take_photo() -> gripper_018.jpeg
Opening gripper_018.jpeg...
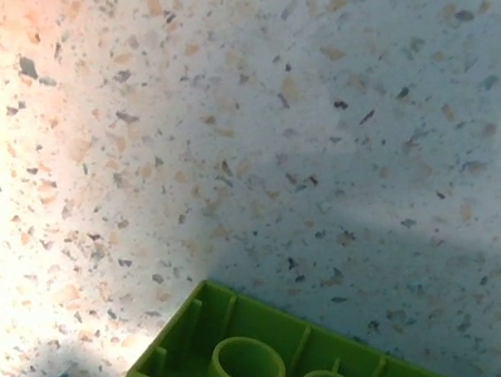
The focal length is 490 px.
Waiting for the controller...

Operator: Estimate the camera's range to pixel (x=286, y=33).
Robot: Measured from the camera, pixel (x=286, y=33) is 8.4 centimeters away.
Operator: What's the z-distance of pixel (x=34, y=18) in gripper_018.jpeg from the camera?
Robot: In camera coordinates, pixel (x=34, y=18) in gripper_018.jpeg has a depth of 9.7 centimeters.
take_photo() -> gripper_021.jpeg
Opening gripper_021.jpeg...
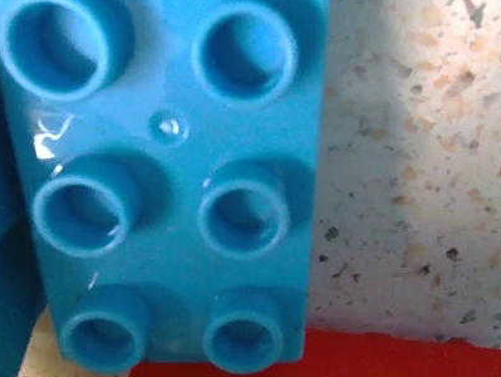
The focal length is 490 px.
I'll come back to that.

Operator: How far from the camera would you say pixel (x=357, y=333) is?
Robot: From the viewpoint of this photo, pixel (x=357, y=333) is 7.9 centimeters away.
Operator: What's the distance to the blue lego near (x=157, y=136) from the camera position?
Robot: The scene depth at the blue lego near (x=157, y=136) is 5.2 centimeters.
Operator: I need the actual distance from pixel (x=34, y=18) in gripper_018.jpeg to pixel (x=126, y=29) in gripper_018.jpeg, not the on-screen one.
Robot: A straight line from pixel (x=34, y=18) in gripper_018.jpeg to pixel (x=126, y=29) in gripper_018.jpeg would be 1.8 centimeters long.
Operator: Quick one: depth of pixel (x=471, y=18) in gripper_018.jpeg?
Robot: The distance between the lens and pixel (x=471, y=18) in gripper_018.jpeg is 7.5 centimeters.
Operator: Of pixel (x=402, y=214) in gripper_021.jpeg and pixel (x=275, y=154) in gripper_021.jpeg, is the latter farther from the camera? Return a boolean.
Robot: false
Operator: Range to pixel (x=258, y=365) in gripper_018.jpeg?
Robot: Relative to the camera, pixel (x=258, y=365) in gripper_018.jpeg sits at a depth of 8.9 centimeters.
